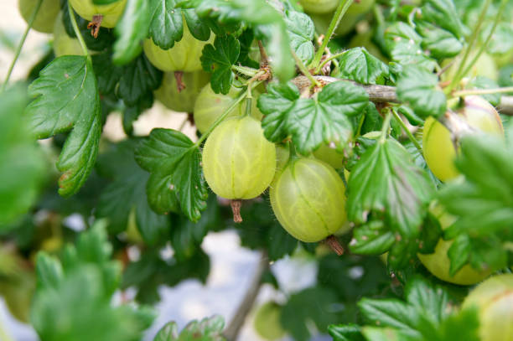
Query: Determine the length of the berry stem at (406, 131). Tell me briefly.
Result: I'd say 0.6 in.
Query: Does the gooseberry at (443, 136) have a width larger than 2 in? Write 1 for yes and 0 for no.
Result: 0
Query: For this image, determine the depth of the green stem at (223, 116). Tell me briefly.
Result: 6.9 in.
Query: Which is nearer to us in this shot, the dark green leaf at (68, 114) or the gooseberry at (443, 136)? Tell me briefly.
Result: Pretty sure it's the gooseberry.
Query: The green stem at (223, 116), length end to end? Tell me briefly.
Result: around 1.0 in
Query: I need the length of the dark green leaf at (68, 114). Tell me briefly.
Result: Probably 1.5 in.
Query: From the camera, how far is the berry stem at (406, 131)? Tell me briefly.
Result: Roughly 6.8 in.
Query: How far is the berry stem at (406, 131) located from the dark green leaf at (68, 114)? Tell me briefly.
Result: That's roughly 3.6 in.
